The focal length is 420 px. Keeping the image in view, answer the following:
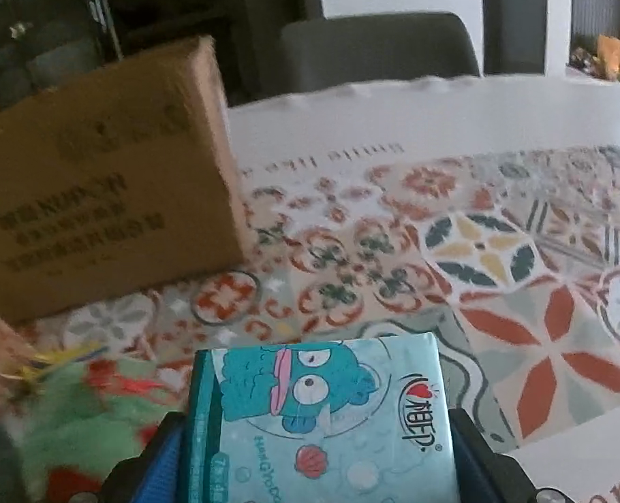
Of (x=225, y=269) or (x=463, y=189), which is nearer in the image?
(x=225, y=269)

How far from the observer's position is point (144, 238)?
0.877 feet

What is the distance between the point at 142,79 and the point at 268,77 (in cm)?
151.2

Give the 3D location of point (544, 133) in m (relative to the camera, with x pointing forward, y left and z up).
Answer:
(0.441, -0.282, 0.153)

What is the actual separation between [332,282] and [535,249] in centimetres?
15.1

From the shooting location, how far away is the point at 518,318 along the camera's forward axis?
22.9 centimetres

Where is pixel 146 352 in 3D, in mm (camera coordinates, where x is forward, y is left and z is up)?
(248, 104, -62)

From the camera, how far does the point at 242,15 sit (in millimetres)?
1422

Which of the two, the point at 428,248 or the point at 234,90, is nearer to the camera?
the point at 428,248

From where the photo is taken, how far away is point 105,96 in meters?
0.208

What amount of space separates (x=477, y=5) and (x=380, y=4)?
379 mm

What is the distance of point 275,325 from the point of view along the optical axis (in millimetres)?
252

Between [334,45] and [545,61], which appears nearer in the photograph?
[334,45]

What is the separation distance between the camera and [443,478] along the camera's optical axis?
0.274 ft

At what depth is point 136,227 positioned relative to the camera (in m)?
0.261

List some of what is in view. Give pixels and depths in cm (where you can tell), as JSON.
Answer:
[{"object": "green plush", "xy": [70, 416]}, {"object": "teal tissue pack", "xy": [319, 430], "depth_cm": 9.5}]

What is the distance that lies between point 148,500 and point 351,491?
0.046m

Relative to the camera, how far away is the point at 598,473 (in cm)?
14.4
